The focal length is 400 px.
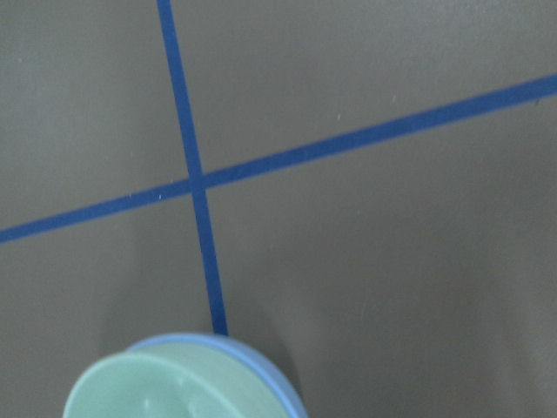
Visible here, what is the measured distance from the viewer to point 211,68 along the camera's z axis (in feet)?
0.88

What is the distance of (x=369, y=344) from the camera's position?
23.0 centimetres

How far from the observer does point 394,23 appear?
0.23 m

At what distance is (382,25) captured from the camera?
236mm

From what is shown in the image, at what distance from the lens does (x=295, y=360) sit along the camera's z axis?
24.2cm

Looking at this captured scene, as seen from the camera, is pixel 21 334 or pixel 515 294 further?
pixel 21 334

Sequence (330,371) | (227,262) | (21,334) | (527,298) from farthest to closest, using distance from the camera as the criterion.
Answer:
(21,334) → (227,262) → (330,371) → (527,298)

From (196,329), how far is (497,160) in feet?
0.67

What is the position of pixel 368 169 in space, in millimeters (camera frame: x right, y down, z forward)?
(52, -22, 234)

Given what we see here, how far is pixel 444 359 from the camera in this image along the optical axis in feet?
0.71

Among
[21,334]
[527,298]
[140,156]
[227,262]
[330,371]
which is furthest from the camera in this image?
[21,334]

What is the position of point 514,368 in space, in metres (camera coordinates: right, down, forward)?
(0.123, 0.084, 0.208)

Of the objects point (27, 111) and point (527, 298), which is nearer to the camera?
point (527, 298)

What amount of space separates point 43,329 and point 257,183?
0.645 feet

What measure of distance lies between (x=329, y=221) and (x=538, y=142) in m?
0.12

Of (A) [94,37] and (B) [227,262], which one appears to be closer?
(B) [227,262]

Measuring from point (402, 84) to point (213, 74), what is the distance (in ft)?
0.40

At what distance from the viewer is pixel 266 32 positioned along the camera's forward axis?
0.845 ft

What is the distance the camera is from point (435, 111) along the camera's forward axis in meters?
0.23

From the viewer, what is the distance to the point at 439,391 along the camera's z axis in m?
0.22

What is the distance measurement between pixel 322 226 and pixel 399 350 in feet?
0.27

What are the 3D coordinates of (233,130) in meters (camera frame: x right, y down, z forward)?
(-0.029, -0.050, 0.261)

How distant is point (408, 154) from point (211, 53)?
0.14 metres
